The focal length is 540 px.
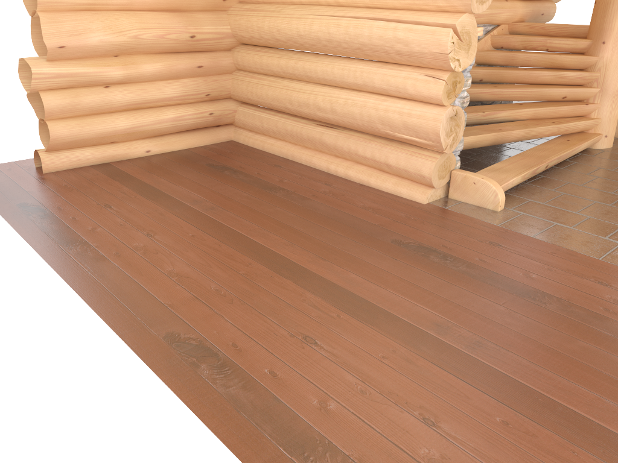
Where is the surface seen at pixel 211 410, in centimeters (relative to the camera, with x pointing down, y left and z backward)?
(81, 44, -243)

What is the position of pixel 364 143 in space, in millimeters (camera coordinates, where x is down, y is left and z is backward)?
(-880, -560, -5365)

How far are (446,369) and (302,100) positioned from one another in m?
3.81

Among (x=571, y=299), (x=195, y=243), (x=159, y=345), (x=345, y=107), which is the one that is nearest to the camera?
(x=159, y=345)

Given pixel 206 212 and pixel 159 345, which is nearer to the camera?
pixel 159 345

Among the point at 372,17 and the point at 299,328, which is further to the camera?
the point at 372,17

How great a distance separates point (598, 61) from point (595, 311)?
451 centimetres

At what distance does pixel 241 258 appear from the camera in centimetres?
383

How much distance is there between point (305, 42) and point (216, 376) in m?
3.91

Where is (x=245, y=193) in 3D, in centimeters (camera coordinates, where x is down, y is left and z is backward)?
(-36, 60, -509)

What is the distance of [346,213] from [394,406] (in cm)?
238

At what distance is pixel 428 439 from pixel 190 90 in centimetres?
516

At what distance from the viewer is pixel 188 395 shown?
99.3 inches

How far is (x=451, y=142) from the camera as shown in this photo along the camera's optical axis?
4.70 metres

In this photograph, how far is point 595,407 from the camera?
98.0 inches

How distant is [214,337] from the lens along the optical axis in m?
2.95

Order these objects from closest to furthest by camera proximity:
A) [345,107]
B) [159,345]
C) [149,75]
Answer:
[159,345]
[345,107]
[149,75]

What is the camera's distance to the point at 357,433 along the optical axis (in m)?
2.32

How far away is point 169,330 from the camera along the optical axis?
3006 millimetres

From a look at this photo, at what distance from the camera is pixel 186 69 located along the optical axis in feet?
20.4

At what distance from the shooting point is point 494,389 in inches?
102

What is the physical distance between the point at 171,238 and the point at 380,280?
166 cm

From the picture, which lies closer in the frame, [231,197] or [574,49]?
[231,197]
